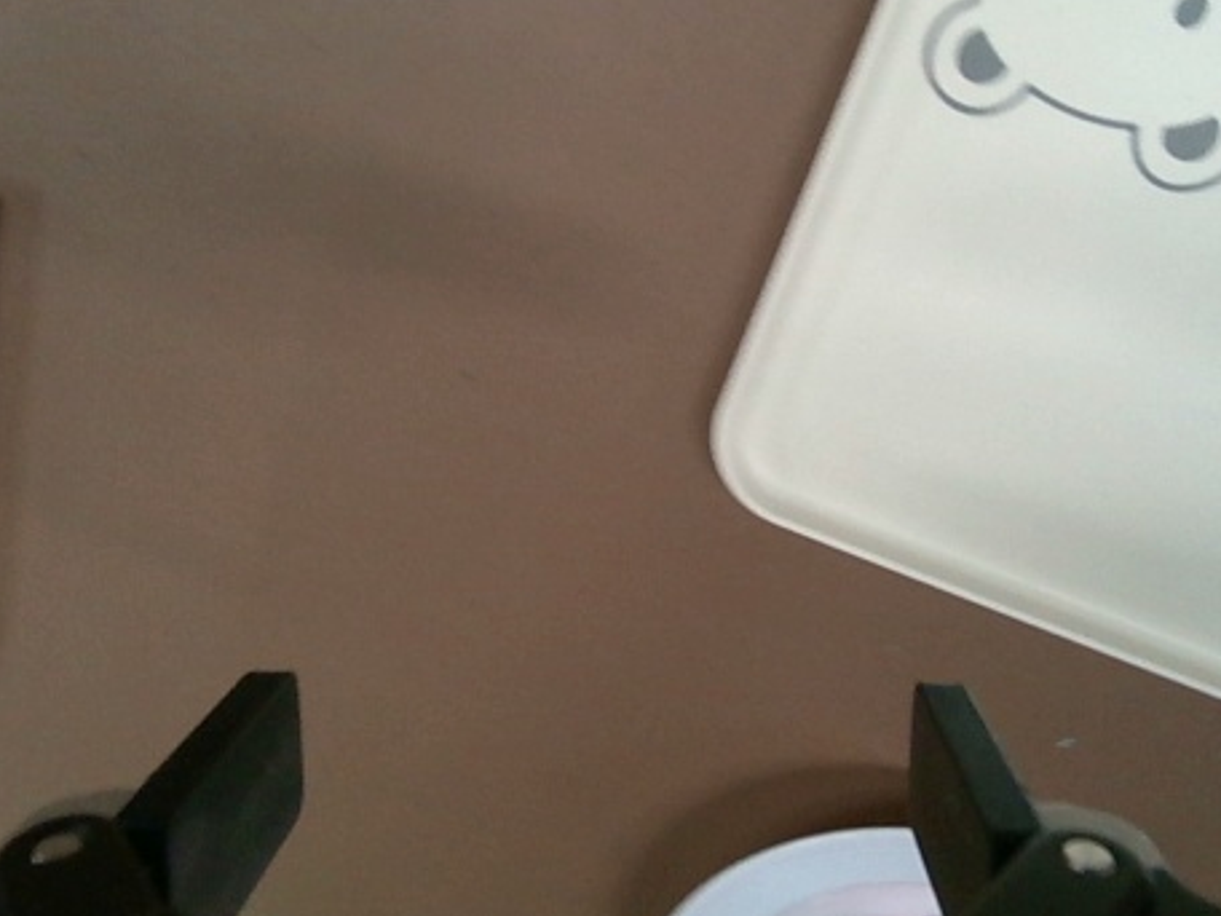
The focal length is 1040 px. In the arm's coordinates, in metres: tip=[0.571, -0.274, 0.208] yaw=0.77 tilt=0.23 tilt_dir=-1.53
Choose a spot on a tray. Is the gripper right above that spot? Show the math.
Tray: pixel (1131, 349)
Going straight down, the gripper lands at: (736, 367)
Error right in the image ≈ 0.132 m
Error up in the image ≈ 0.010 m
Image right, in the arm's axes = (cos(yaw), sin(yaw)) = (cos(0.77), sin(0.77)) = (0.718, 0.696)
Image up, in the arm's axes = (-sin(yaw), cos(yaw)) = (-0.696, 0.718)
Move = error right × image right + error up × image up = 0.132 × (0.718, 0.696) + 0.010 × (-0.696, 0.718) = (0.088, 0.099) m
Target = tip + move = (0.571, -0.274) + (0.088, 0.099) = (0.659, -0.175) m
Distance to move = √(0.088² + 0.099²) = 0.132 m
Lined up (within 0.02 m)? 0.132 ≥ 0.02, so no
